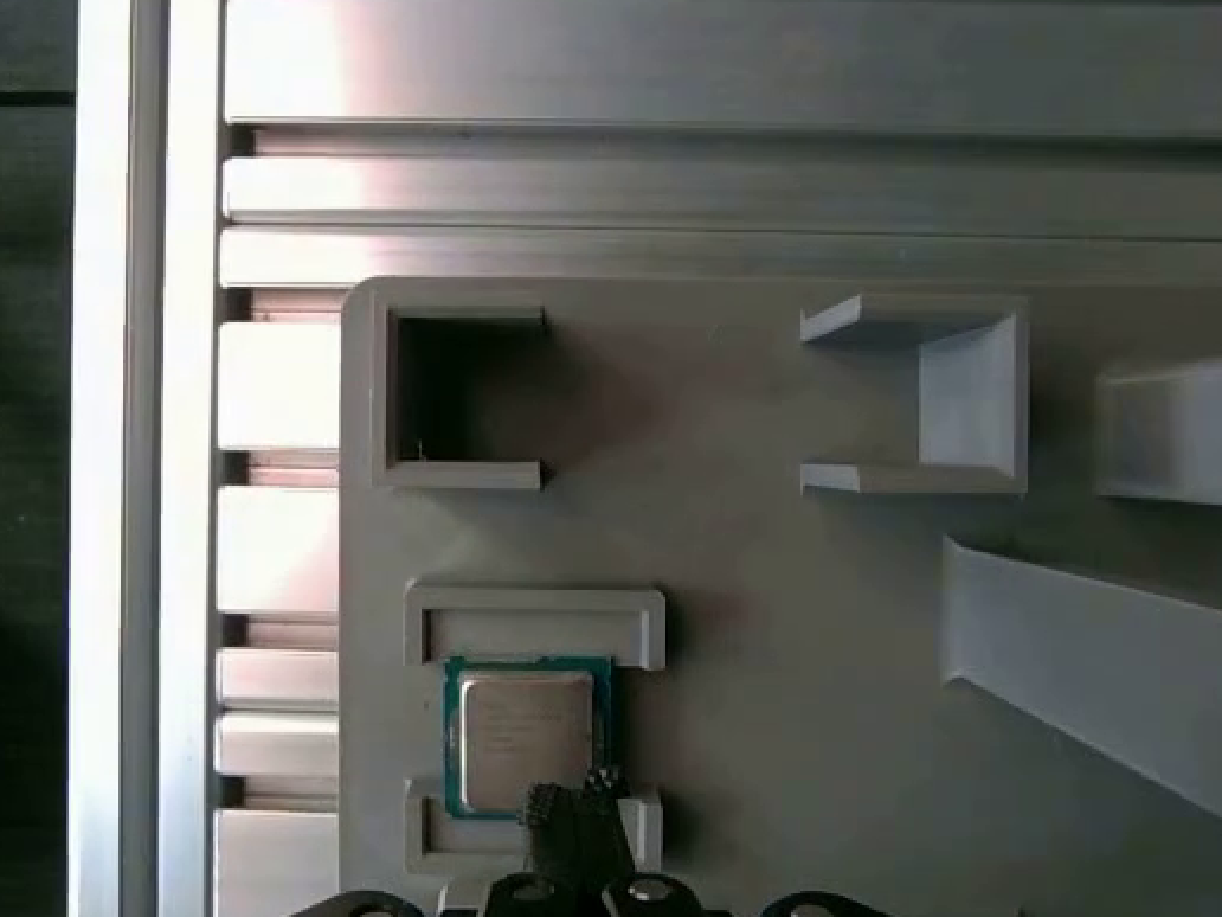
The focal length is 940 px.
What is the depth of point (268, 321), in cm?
23.3
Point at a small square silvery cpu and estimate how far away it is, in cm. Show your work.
Location: (524, 721)
Edge pixels: (446, 738), (609, 738)
Size in the image = 609 − 446 = 163 px
Real size ≈ 3.6 cm
Depth = focal length × real size ÷ size in the image = 940 × 3.6 ÷ 163 = 20.8 cm
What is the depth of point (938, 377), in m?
0.207
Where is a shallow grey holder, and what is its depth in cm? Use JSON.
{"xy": [967, 342], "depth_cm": 19.3}
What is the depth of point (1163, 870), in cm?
21.8
